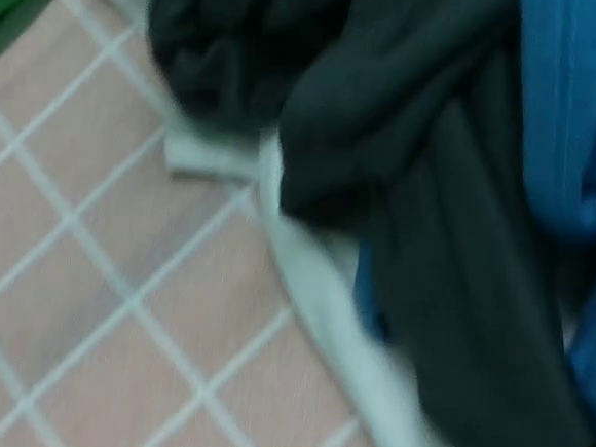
depth of point [124, 27]
Report lengths in millimeters. Return JSON.
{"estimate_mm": 326}
Of point [473, 37] and point [173, 54], which is a longer way from the camera? Return JSON.
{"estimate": "point [173, 54]"}
For point [435, 337] and point [114, 270], whose distance to the camera is larger? Return JSON.
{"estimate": "point [114, 270]"}
How far does point [585, 161] lie from the point of view of this shot in millimeters? Return JSON.
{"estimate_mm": 197}
Tell me the distance from the camera to point [139, 20]. Report lengths in millimeters. Return JSON.
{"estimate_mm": 318}
how far is point [173, 54] from point [473, 37] in real life
Report lengths in millimeters. Return JSON.
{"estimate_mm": 97}
Find the distance between point [139, 20] and point [114, 270]. Report lengths in millimeters. Return JSON.
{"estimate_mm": 86}
